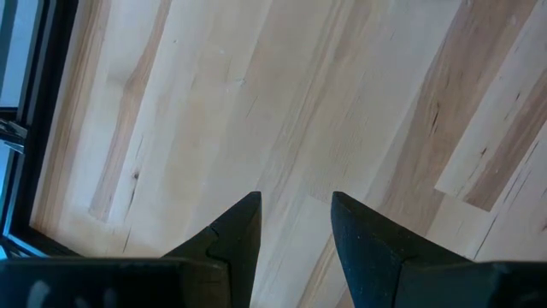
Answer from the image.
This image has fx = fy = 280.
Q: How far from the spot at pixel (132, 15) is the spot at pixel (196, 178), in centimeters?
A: Around 16.2 centimeters
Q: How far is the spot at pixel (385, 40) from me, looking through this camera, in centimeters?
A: Around 21.3 centimeters
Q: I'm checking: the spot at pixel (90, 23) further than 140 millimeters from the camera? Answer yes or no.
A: Yes
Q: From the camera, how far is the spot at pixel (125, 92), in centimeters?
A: Around 26.7 centimeters
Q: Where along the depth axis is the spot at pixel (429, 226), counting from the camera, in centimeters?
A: Around 22.3 centimeters
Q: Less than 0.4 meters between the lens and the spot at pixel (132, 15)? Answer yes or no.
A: Yes
